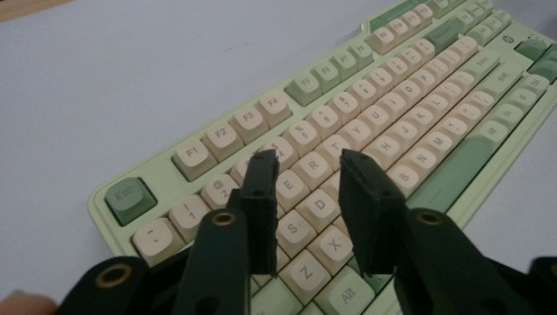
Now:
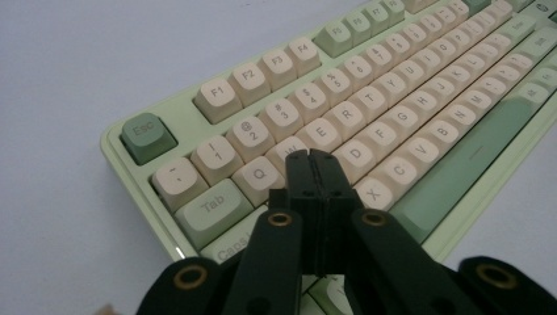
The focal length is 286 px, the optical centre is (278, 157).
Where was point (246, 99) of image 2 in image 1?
[220, 155]
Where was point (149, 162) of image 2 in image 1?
[131, 222]
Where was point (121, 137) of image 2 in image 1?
[106, 199]
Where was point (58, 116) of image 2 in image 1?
[54, 172]
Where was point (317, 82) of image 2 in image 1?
[285, 135]
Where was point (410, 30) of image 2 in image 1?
[376, 75]
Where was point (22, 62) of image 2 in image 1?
[22, 120]
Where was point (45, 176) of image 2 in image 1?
[41, 232]
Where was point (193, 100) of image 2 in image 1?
[172, 158]
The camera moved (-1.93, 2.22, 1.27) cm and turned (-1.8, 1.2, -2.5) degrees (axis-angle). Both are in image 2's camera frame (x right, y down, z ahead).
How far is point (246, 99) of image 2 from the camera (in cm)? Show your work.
Same point in image 1: (220, 155)
Lens distortion: small
Without the rotation = (220, 155) rotated by (1.8, -1.2, 2.5) degrees = (214, 143)
Shift in y = 143 − 99 = 44 px
Pixels from centre = 143 − 157 = -14 px
Depth = (focal length × move down − pixels from centre × move ahead) ÷ shift = (286 × 2.22 − (-14) × 1.27) ÷ 44 = (634.92 − (-17.78)) ÷ 44 = 652.7 ÷ 44 = 14.8 cm
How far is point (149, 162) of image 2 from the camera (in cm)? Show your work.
Same point in image 1: (131, 222)
Lens distortion: small
Without the rotation = (131, 222) rotated by (1.8, -1.2, 2.5) degrees = (122, 207)
Shift in y = 207 − 162 = 45 px
Pixels from centre = 207 − 157 = 50 px
Depth = (focal length × move down − pixels from centre × move ahead) ÷ shift = (286 × 2.22 − 50 × 1.27) ÷ 45 = (634.92 − 63.5) ÷ 45 = 571.42 ÷ 45 = 12.7 cm
